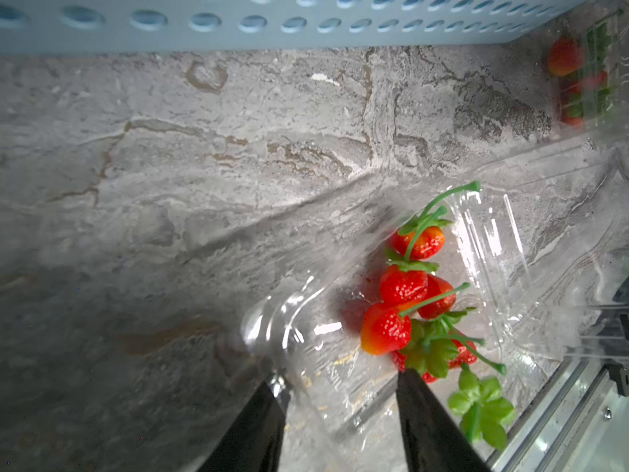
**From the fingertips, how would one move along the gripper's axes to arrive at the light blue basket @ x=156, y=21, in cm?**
5.8 to the left, 10.5 up and 4.0 forward

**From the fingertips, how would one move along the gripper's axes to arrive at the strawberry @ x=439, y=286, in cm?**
4.6 to the right, 0.6 up and 4.7 forward

